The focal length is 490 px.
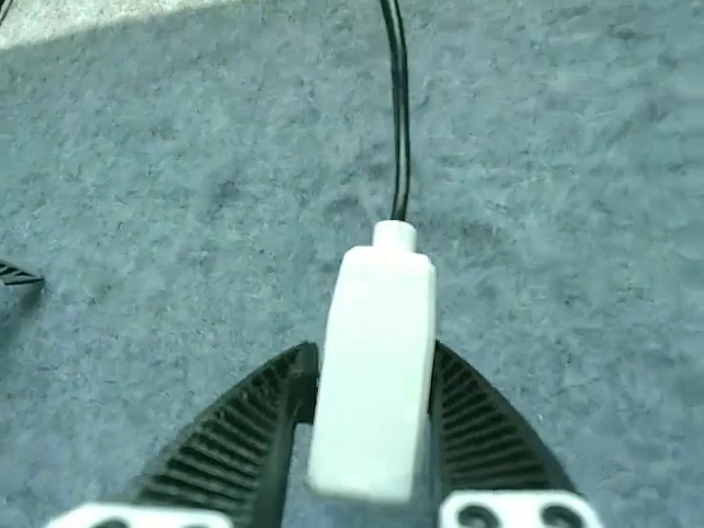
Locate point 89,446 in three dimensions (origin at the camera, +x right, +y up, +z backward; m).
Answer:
(-0.108, -0.071, -0.194)

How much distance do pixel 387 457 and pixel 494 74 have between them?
13.8cm

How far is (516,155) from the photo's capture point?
16.7cm

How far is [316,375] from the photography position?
0.111 metres

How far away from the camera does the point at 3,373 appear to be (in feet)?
0.726

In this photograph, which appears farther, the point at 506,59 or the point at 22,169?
the point at 22,169

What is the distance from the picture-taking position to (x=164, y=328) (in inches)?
7.79

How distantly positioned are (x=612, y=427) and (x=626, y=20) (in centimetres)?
13.2

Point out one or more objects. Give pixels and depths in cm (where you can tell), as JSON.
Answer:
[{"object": "grey worktop", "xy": [572, 164], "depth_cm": 16.0}, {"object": "white plug", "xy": [374, 331], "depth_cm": 11.1}, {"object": "black cord", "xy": [396, 109]}]

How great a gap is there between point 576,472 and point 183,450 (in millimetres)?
104

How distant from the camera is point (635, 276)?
0.144m

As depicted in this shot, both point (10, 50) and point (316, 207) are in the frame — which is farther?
point (10, 50)

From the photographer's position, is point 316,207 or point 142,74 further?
point 142,74

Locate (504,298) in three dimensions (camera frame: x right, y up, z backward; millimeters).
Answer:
(43, -11, -155)

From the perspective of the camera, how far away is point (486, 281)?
15.8cm

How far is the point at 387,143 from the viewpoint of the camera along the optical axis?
18.5 cm

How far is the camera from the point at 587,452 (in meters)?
0.136
